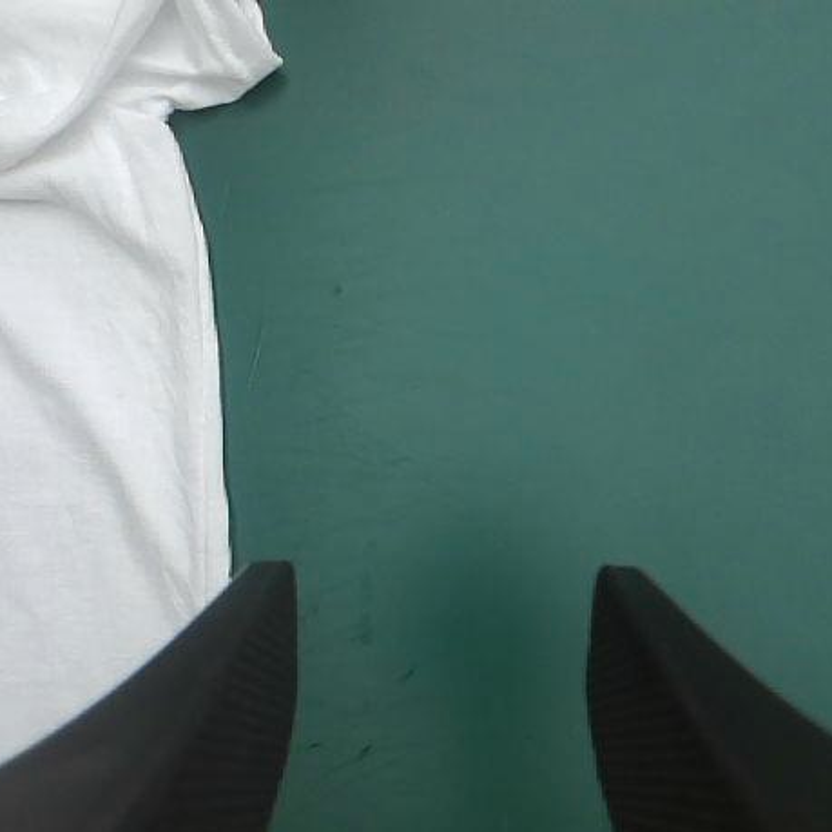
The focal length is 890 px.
How far does the hand need to go straight ahead to be even with the T-shirt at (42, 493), in inches? A rough figure will do.
9 inches

Estimate how far the T-shirt sits to the left or right of the gripper tips. Use inches. A rough figure will do.
6 inches to the left

